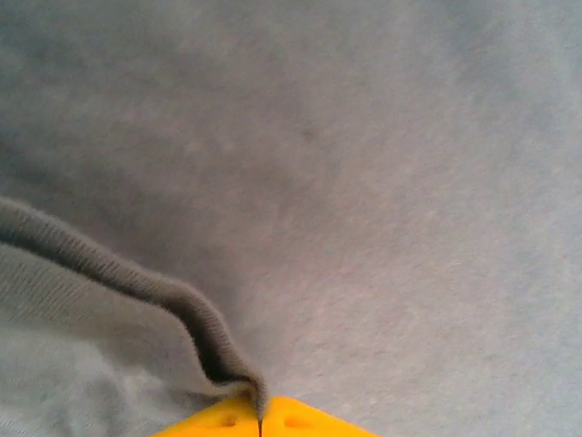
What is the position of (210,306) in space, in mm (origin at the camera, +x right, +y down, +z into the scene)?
(-18, 20, 104)

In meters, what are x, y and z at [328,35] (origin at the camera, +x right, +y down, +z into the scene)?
(0.008, -0.038, 0.102)

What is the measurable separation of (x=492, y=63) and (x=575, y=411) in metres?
0.145

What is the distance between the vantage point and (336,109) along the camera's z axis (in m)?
0.108

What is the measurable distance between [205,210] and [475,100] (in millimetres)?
72

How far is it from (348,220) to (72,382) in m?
0.075

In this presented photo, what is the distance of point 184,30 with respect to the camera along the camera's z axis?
0.090 meters

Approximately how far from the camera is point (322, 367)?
0.430 feet

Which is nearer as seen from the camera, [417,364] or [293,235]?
[293,235]

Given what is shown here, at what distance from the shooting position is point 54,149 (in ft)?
0.288

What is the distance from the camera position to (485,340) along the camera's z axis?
0.153 meters

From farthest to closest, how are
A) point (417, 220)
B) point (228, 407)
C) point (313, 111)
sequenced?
point (417, 220), point (313, 111), point (228, 407)

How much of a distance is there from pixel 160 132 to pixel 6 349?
55 mm

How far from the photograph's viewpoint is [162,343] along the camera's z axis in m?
0.098

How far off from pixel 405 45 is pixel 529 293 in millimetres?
92

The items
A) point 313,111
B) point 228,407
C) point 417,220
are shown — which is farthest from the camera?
point 417,220

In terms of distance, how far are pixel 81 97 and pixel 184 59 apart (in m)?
0.021

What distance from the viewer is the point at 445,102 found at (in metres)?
0.118

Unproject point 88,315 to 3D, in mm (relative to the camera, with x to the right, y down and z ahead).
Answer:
(-42, 20, 93)

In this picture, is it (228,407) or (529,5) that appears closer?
(228,407)

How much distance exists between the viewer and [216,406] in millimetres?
82

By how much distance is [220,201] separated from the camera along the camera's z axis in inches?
4.10

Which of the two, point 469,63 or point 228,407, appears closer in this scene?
point 228,407
